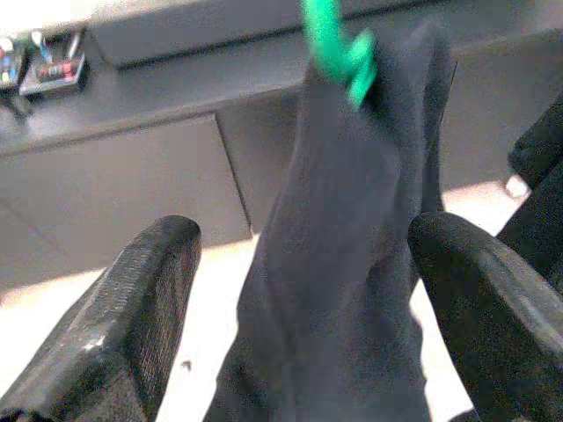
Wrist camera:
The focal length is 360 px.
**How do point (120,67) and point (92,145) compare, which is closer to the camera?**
point (92,145)

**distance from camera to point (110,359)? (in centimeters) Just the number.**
5.3

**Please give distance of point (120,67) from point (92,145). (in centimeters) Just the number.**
16.4

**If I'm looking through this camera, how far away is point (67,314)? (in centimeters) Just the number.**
6.1

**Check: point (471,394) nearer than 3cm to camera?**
No

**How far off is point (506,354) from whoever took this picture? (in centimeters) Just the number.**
6.2

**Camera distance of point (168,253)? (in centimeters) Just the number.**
7.4

